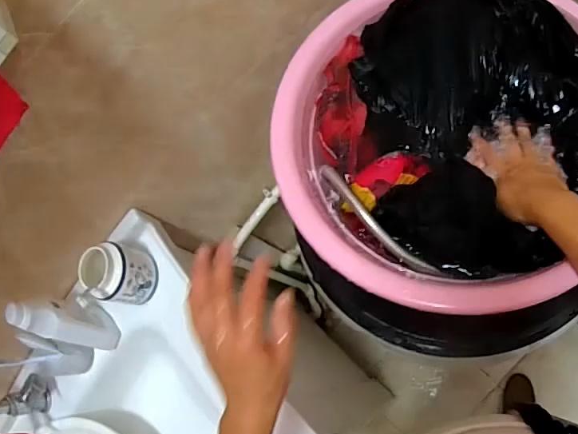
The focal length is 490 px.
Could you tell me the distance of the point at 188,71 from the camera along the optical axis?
0.668 metres

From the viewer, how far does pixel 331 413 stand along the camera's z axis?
4.076ft

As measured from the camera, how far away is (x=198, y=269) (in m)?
0.444

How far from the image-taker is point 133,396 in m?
0.911

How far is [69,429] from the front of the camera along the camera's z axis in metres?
0.823

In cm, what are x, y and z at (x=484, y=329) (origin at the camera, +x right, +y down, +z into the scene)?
(25.4, 14.7, 59.5)

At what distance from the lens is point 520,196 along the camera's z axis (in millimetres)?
472

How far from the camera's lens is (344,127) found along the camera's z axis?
0.566 meters

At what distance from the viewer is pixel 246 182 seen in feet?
3.158

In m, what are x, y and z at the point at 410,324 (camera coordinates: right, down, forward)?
(0.157, 0.141, 0.618)

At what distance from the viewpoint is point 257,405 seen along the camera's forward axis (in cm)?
41.9

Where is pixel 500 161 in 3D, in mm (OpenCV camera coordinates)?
(246, -69, 539)
